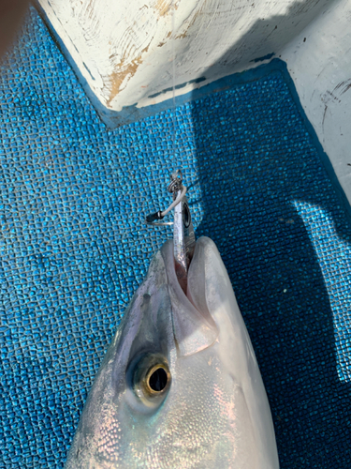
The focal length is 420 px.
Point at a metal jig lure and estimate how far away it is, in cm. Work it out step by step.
Position in the image: (178, 226)
Opposite edges: (173, 172), (185, 291)
Apparent size = √((185 − 173)² + (291 − 172)²) = 120 px
True size ≈ 7.0 cm
Depth = focal length × true size ÷ apparent size = 420 × 7.0 ÷ 120 = 24.5 cm
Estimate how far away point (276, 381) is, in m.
0.339
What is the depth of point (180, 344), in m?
0.212
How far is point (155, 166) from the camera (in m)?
0.363
